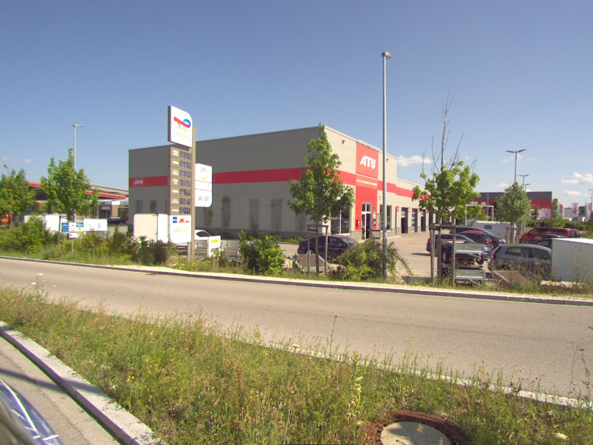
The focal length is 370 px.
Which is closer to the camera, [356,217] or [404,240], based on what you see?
[356,217]

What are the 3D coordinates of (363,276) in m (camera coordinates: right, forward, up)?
(1.97, 10.78, -1.53)

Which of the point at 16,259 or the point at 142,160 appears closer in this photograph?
the point at 16,259

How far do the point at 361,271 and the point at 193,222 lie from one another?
846 cm

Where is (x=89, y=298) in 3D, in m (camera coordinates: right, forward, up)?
(-4.47, 8.23, -1.59)

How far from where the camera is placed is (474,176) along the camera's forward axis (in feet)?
34.7

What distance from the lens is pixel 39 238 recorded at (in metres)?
20.9

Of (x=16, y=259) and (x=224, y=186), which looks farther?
(x=224, y=186)

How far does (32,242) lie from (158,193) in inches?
755

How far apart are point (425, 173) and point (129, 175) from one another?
1516 inches

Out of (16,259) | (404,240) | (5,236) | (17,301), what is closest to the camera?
(17,301)

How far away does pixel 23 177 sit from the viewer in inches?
999

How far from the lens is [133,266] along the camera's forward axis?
49.2ft

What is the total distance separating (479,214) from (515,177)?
22.9 metres

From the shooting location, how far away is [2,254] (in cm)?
2059

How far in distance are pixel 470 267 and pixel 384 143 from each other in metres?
5.99

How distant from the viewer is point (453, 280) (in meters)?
12.0

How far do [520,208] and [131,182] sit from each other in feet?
125

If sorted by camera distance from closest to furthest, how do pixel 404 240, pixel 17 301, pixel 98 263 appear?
pixel 17 301
pixel 98 263
pixel 404 240

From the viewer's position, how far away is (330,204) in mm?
12772

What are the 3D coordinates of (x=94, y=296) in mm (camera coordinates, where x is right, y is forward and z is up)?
(-4541, 8567, -1625)

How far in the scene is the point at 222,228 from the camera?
34.4m

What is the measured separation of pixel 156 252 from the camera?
1685 cm
